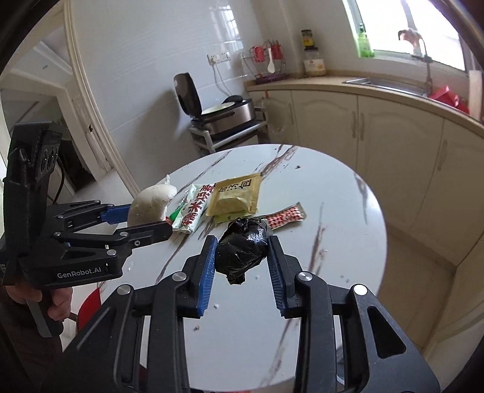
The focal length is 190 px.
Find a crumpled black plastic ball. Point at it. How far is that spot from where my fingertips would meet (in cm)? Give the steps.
Where the fingertips would meet: pixel (241, 246), depth ≈ 12.9 cm
Crumpled black plastic ball: pixel (243, 251), depth ≈ 10.8 cm
Ahead = object depth - fingertip depth = 10.8 - 12.9 = -2.1 cm
Right of the fingertips ≈ 0.2 cm
Down from the fingertips ≈ -0.3 cm
Total distance = √(ahead² + right² + down²) = √((-2.1)² + 0.2² + (-0.3)²) = 2.1 cm
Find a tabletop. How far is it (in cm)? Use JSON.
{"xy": [333, 196], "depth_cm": 27.8}
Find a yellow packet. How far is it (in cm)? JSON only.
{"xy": [234, 196], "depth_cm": 29.5}
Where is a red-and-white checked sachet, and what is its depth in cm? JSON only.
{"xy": [286, 219], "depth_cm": 26.5}
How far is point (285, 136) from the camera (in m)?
1.143
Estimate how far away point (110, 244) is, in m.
0.110
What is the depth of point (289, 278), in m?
0.077
